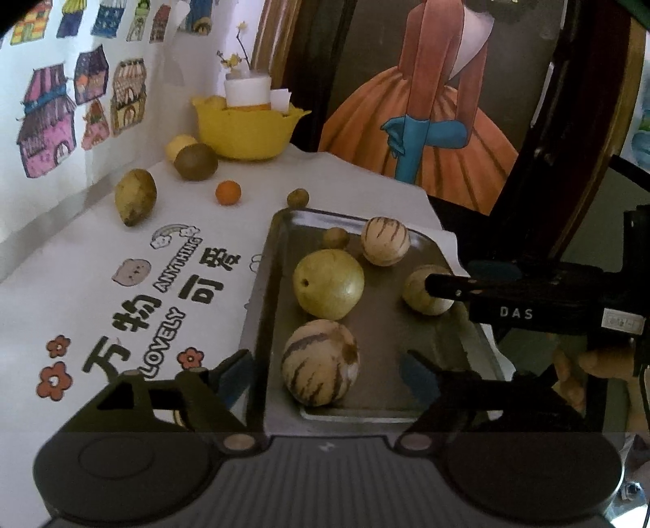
**Question:** How much distance separates the camera from pixel (281,254)? I need it in centimeters.
**Answer:** 29.3 centimeters

**Question:** Distance between pixel (152,291) and pixel (389,338) please
I need it in centimeters.
**Answer:** 19.8 centimeters

**Question:** Of pixel (311,418) and pixel (131,270), which sits deeper in the scene?
**Answer:** pixel (131,270)

**Question:** Is the distance from the camera to pixel (99,374) smaller than the distance from the camera to pixel (389,338)?
**Answer:** yep

**Question:** Using depth, how far is pixel (131,270) from pixel (311,418)? I need it in centimeters.
**Answer:** 19.8 centimeters

